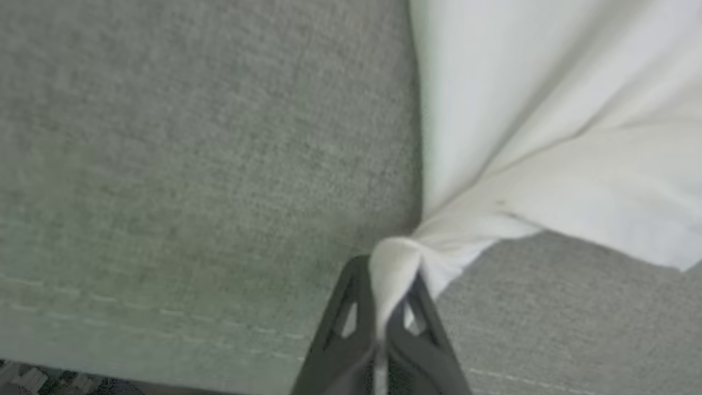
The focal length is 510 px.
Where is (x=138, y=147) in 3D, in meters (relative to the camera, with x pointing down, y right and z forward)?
(-0.009, -0.040, 0.095)

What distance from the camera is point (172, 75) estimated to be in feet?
0.305

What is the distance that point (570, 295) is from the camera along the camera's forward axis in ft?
0.486

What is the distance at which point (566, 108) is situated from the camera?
111mm

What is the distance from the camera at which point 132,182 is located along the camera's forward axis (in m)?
0.097

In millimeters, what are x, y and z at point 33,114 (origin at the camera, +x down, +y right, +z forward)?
(-14, -55, 88)

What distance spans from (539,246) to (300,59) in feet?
0.278

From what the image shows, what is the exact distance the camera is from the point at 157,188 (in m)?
0.099

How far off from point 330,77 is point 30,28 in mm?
51

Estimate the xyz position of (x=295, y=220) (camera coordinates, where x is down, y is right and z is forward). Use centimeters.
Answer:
(0.5, -1.2, 11.0)

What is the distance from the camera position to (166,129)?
9.6cm

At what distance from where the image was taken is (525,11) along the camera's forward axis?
0.346ft

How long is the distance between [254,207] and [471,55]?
0.054 metres

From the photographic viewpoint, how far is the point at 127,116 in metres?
0.093

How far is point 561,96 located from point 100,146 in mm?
94

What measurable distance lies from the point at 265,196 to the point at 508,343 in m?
0.088

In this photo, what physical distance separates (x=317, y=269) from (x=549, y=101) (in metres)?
0.064

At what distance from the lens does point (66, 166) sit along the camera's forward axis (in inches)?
3.63
